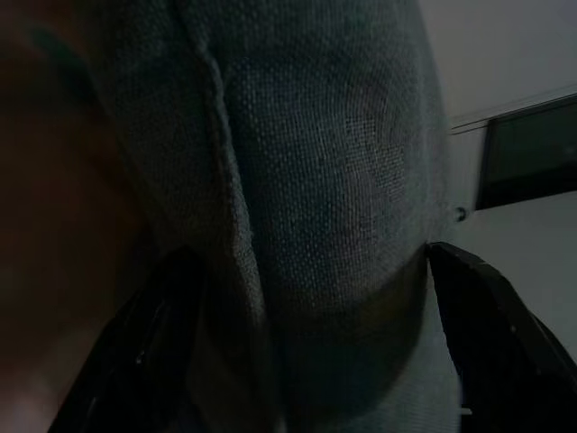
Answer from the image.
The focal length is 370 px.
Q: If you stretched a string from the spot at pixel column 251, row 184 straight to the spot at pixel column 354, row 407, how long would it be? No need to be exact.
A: 7 cm
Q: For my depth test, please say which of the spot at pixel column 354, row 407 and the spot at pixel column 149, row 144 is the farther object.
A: the spot at pixel column 354, row 407
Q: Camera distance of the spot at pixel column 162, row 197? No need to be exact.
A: 8 cm
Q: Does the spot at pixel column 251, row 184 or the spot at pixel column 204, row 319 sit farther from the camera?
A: the spot at pixel column 204, row 319
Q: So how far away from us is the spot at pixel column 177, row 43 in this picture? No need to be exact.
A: 6 cm
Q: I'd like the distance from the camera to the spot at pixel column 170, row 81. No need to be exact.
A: 7 cm
